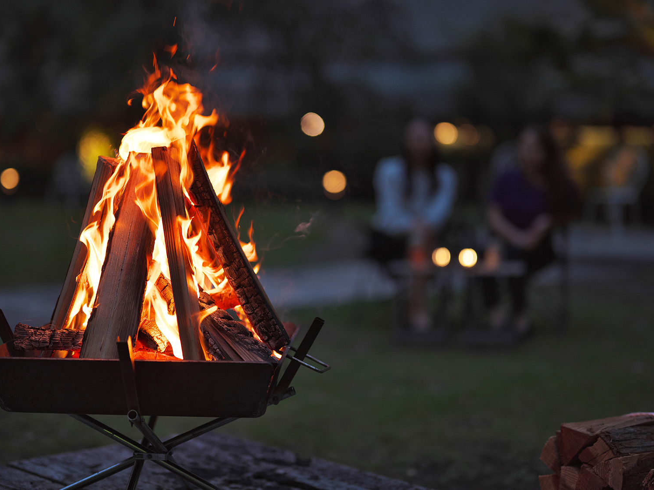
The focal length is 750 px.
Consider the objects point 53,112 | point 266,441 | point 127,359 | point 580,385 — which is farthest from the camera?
point 53,112

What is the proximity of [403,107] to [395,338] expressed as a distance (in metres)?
5.03

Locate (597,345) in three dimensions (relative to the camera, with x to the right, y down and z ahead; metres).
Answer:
(1.95, 0.73, 5.56)

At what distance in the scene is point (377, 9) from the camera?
8130mm

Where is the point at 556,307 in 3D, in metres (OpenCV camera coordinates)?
(2.09, 0.57, 7.01)

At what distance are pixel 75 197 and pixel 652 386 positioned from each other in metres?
14.6

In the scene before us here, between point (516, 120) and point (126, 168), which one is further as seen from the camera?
point (516, 120)

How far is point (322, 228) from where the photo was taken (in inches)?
545

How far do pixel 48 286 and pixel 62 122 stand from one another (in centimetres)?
231

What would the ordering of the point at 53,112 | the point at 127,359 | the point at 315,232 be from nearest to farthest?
1. the point at 127,359
2. the point at 53,112
3. the point at 315,232

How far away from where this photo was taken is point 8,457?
10.1 ft

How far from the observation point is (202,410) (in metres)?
1.97

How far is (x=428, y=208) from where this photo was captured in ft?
19.1

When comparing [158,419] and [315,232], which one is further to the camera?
[315,232]

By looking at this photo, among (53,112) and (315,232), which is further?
(315,232)

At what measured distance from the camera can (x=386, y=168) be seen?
590 cm

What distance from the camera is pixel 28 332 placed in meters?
2.08

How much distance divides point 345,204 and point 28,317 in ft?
46.7

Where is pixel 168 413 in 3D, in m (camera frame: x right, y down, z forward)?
(-0.42, 0.44, 1.96)

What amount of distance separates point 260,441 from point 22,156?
751 inches

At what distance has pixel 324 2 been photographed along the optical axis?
26.1ft

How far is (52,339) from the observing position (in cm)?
212

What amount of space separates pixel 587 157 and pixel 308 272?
26.1 feet
